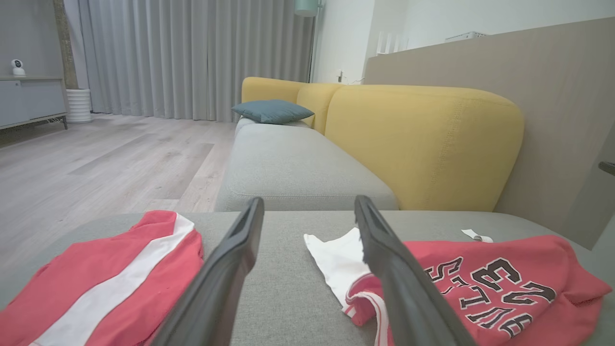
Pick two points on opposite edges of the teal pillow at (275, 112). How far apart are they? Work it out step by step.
Physical size ≈ 61.3 cm
Endpoints: (234, 112), (313, 112)
Apparent size = 313 - 234 = 79 px
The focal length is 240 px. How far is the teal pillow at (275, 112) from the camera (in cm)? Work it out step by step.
Distance = focal length × physical size / apparent size = 240 × 61.3 / 79 = 186.2 cm
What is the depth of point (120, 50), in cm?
295.6
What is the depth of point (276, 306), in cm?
27.0
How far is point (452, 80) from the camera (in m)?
0.997
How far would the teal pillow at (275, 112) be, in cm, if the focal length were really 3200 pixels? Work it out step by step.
Distance = focal length × physical size / apparent size = 3200 × 61.3 / 79 = 2483.0 cm
